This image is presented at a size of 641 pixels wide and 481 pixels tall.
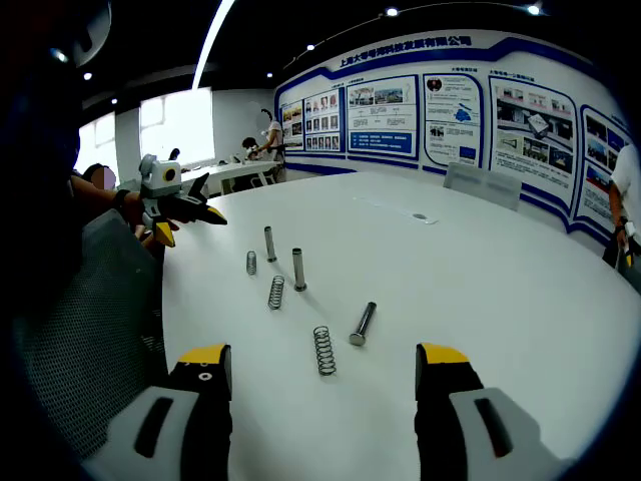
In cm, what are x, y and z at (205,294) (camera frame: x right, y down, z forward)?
(-16.9, 6.7, 26.5)

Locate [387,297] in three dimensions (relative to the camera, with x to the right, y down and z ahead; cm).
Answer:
(8.1, 6.4, 25.9)

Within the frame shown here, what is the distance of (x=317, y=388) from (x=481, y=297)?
0.253 m

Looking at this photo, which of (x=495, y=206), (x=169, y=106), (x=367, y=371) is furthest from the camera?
(x=169, y=106)

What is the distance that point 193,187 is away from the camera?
568 mm

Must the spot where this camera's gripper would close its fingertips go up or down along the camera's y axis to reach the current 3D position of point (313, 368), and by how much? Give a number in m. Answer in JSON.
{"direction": "down", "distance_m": 0.050}

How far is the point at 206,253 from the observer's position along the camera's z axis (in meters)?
0.372

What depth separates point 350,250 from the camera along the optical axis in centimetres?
37.1

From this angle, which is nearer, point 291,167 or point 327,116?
point 327,116

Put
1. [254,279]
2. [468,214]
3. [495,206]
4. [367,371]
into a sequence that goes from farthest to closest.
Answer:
1. [495,206]
2. [468,214]
3. [254,279]
4. [367,371]

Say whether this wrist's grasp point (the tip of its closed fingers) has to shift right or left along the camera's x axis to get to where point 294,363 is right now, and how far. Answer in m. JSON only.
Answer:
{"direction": "left", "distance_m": 0.032}

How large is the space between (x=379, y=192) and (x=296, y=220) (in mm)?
389

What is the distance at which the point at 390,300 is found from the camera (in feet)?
0.831

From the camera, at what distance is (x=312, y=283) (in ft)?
0.951

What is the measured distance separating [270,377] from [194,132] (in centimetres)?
460.5

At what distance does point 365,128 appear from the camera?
8.141 feet

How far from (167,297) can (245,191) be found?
0.667 meters

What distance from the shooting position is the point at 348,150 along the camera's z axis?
9.432 ft

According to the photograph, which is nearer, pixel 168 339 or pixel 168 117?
pixel 168 339

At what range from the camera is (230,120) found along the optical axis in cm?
353.5

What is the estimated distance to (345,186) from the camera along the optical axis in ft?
2.748

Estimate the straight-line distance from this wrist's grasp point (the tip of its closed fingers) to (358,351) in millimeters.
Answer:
81

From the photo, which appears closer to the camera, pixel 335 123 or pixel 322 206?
pixel 322 206

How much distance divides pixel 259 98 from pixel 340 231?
482.0 centimetres

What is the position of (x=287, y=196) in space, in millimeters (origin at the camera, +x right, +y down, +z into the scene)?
(-126, -175, 719)

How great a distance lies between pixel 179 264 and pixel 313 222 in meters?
0.307

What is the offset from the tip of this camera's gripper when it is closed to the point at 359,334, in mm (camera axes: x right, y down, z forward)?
(30, 22, 65)
